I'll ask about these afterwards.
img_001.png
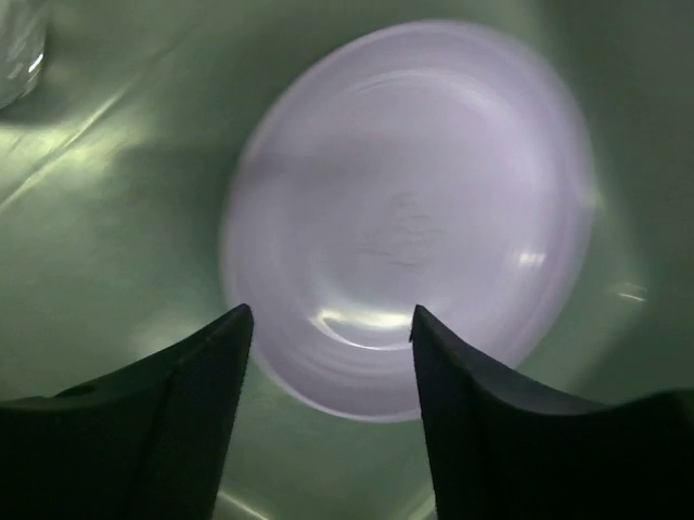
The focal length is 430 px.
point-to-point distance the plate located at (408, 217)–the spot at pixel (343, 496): 18.4cm.
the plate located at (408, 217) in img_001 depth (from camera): 22.2cm.
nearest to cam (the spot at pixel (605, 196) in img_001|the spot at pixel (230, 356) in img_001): The spot at pixel (230, 356) in img_001.
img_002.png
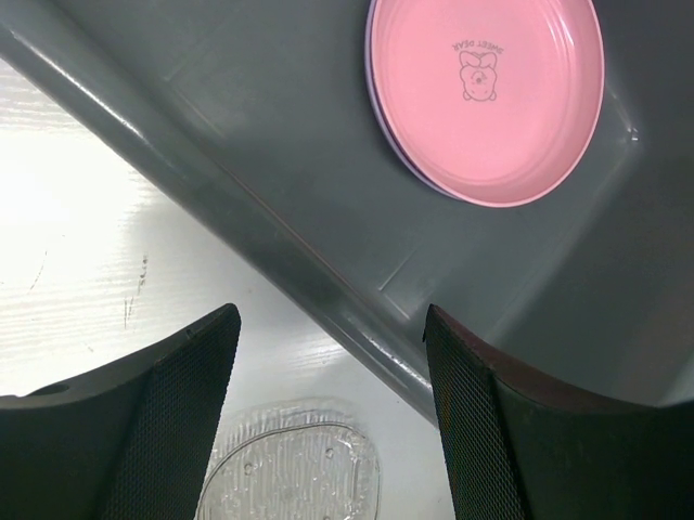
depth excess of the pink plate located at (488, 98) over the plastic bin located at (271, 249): 16.3cm.
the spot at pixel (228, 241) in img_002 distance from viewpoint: 14.9cm.
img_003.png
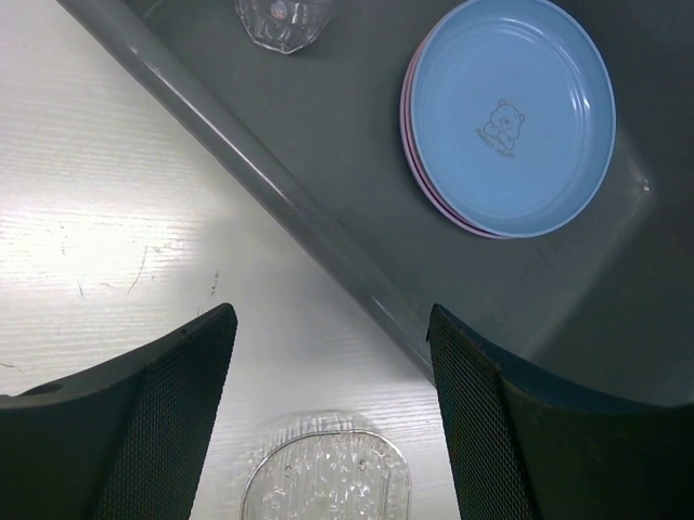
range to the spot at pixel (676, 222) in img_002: 34.5cm.
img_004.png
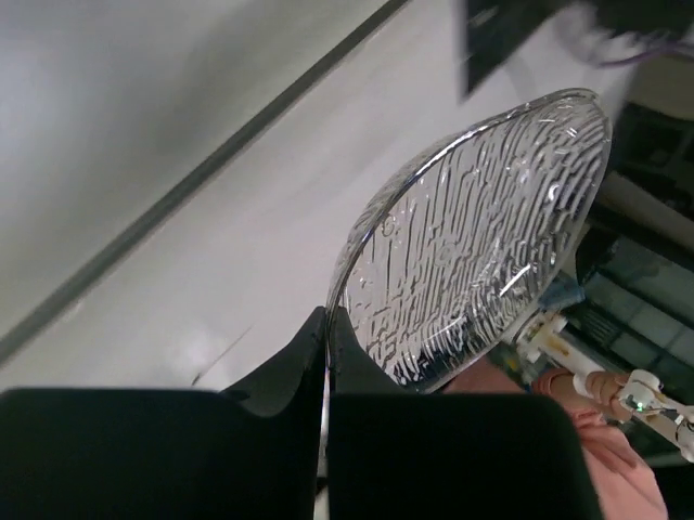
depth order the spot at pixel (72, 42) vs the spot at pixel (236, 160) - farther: The spot at pixel (236, 160).
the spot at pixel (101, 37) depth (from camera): 19.0cm.
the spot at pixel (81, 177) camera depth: 21.8cm.
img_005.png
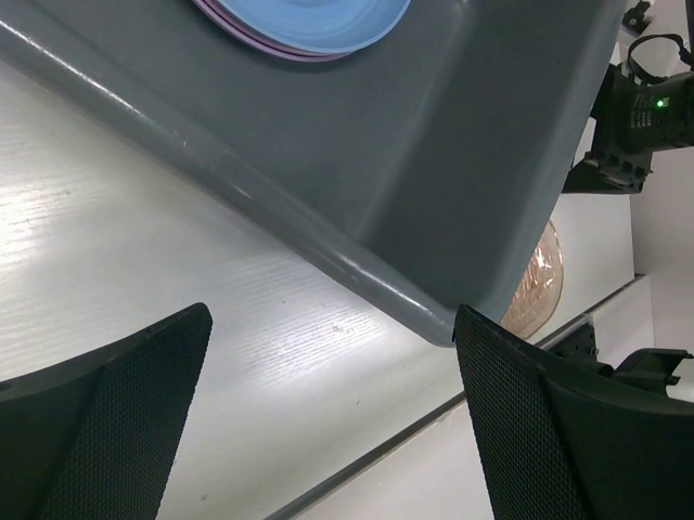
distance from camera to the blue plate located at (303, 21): 29.5cm.
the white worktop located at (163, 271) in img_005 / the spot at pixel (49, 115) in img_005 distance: 11.0cm.
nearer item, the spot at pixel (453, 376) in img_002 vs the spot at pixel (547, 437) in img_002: The spot at pixel (547, 437) in img_002.
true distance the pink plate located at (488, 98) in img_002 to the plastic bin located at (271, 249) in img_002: 24.2cm.
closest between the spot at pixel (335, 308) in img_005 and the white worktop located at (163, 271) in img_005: The white worktop located at (163, 271) in img_005.
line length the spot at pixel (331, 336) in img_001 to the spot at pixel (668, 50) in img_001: 20.4cm.
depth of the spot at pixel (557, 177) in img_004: 18.9cm.
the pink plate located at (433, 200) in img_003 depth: 34.9cm.
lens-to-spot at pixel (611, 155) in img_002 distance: 40.1cm.
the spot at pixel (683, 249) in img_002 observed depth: 32.6cm.
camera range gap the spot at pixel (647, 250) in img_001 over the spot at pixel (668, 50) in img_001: 10.0cm.
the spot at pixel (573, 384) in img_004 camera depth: 83.6cm.
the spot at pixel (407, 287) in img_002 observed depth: 33.9cm.
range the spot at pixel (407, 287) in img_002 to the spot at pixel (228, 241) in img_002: 21.1cm.
